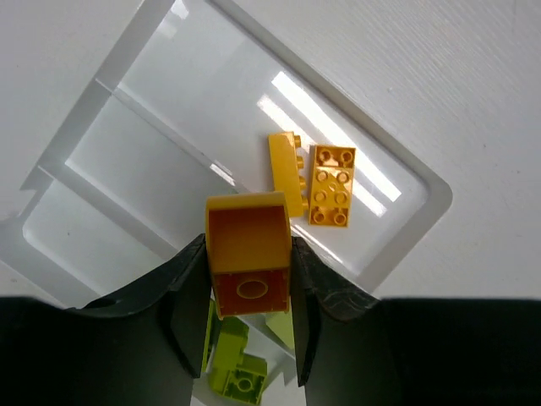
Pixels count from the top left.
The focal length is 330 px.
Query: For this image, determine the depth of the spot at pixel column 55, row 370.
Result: Roughly 4.2 cm from the viewpoint.
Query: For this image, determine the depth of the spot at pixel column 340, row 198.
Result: Roughly 26.0 cm from the viewpoint.
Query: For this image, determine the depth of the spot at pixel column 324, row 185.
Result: Roughly 25.8 cm from the viewpoint.
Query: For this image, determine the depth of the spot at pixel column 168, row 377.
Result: Roughly 7.8 cm from the viewpoint.
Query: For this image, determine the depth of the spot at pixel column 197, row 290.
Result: Roughly 10.7 cm from the viewpoint.
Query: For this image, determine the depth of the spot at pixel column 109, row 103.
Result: Roughly 27.0 cm from the viewpoint.
